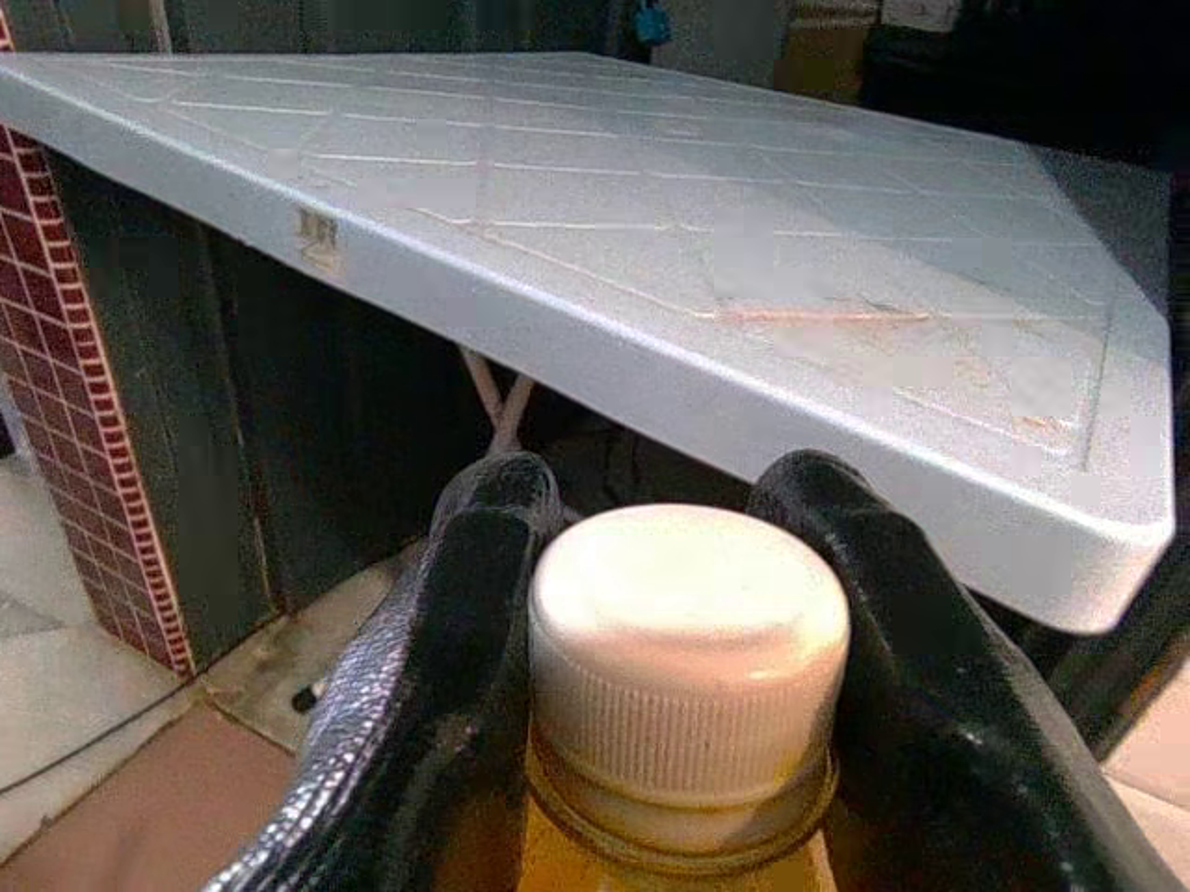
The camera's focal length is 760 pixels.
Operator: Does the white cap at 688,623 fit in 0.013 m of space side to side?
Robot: no
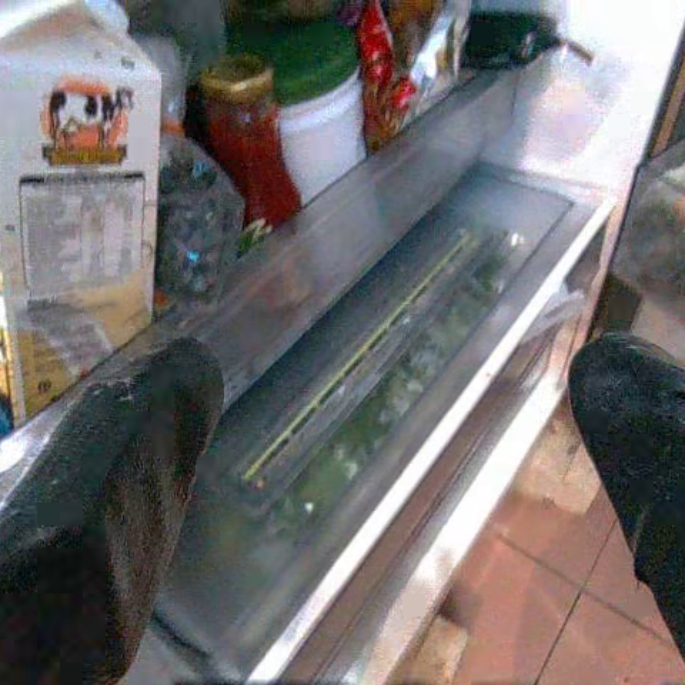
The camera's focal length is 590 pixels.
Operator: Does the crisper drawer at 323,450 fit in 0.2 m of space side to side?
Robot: yes
